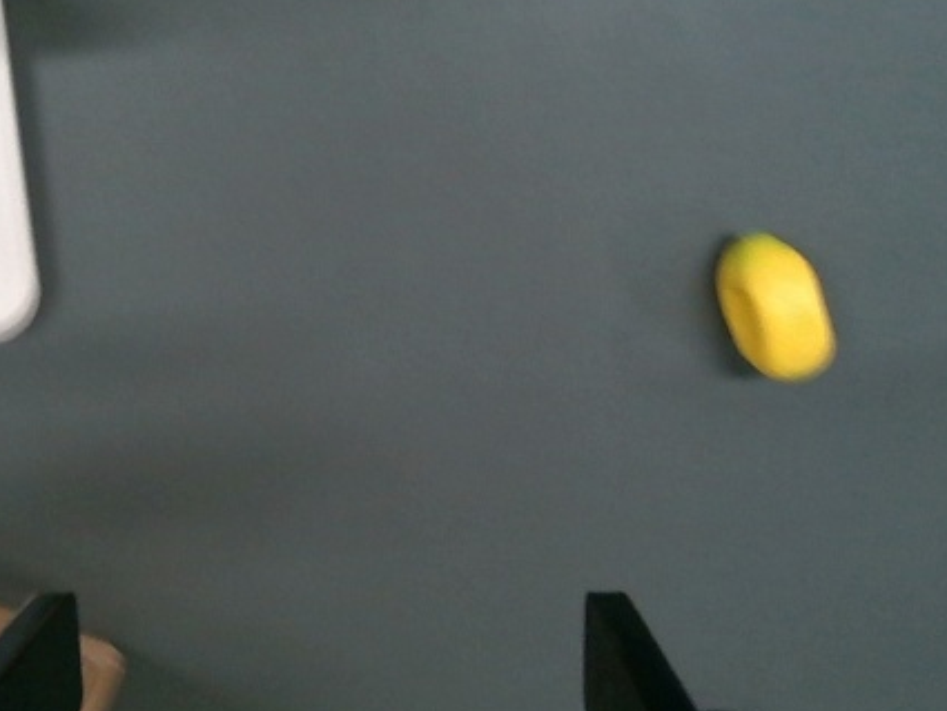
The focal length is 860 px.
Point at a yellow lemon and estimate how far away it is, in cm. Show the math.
Pixel: (769, 286)
Edge pixels: (753, 235), (795, 380)
Size in the image = sqrt((795 - 753)**2 + (380 - 235)**2) = 151 px
Actual size ~ 8.5 cm
Depth = focal length * actual size / size in the image = 860 * 8.5 / 151 = 48.4 cm
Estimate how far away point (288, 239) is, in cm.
49.0
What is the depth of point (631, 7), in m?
0.464
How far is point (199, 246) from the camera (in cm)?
48.9
